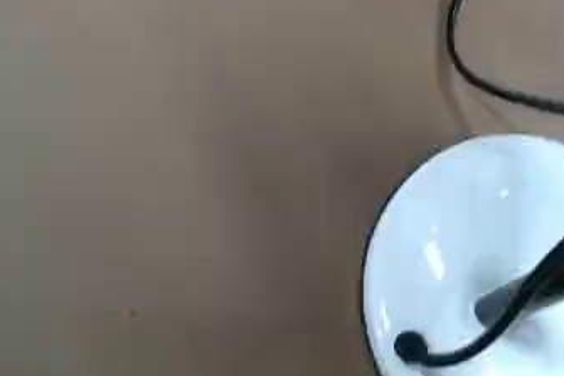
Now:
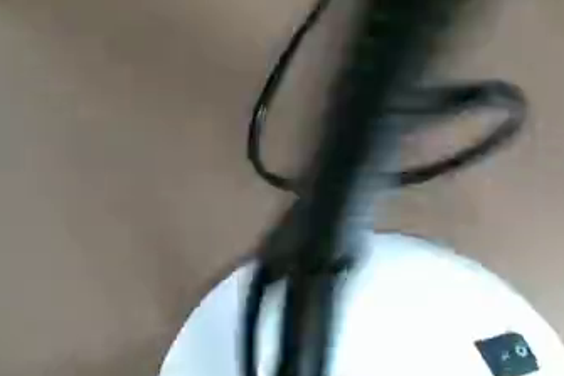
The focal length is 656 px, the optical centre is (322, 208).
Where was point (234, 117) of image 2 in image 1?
[433, 10]
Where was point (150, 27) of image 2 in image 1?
out of view
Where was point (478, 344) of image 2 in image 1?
out of view
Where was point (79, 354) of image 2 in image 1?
[325, 212]
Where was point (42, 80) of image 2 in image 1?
out of view
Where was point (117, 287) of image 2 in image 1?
[348, 159]
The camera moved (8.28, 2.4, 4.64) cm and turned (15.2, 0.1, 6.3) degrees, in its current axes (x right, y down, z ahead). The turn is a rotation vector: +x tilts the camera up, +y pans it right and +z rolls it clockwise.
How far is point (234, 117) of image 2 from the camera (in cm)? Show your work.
Same point in image 1: (433, 10)
Lens distortion: small
With the camera's turn undone = (433, 10) rotated by (-15.2, -0.1, -6.3) degrees = (415, 179)
Shift in x = 415 - 234 = 181 px
Pixels from centre = 415 - 322 = 93 px
Depth = (focal length × move right - pixels from centre × move ahead) / shift = (656 × 8.28 - 93 × 4.64) / 181 = (5431.68 - 431.52) / 181 = 5000.16 / 181 = 27.6 cm
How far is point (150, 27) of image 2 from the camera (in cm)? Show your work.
Same point in image 1: out of view, so can't triangulate
Depth by eye ≈ 29.9 cm
